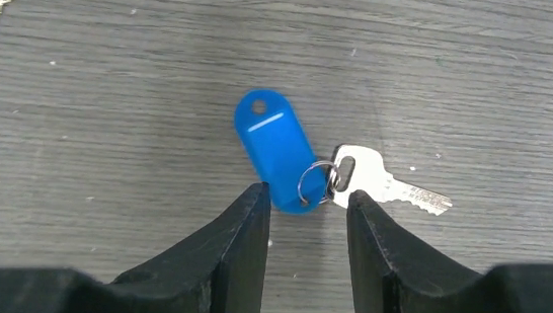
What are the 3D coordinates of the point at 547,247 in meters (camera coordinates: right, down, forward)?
(0.117, 0.039, 0.179)

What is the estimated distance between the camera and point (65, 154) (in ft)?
0.531

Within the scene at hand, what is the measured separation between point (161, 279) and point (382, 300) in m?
0.037

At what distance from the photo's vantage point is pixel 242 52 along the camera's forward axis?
0.160 metres

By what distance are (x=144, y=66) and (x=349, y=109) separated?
0.250 feet

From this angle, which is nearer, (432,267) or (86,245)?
(432,267)

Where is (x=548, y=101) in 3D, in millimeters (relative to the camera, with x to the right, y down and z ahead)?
(112, -23, 170)

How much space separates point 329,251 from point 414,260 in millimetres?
92

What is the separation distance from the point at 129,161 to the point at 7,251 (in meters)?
0.054

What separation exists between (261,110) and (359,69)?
1.58 inches

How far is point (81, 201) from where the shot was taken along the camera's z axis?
6.48 inches

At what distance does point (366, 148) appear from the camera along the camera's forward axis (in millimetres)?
168

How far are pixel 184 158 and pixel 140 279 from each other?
91 millimetres

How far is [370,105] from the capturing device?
166mm

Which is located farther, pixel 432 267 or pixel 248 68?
pixel 248 68

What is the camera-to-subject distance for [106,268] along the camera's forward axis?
168 millimetres

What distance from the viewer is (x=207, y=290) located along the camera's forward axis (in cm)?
6.8

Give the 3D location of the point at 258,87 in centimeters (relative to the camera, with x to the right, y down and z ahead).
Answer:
(-0.6, -2.5, 16.2)

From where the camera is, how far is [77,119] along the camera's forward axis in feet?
0.526

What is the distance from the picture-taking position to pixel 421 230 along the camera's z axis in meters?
0.174

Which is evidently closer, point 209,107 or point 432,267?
point 432,267
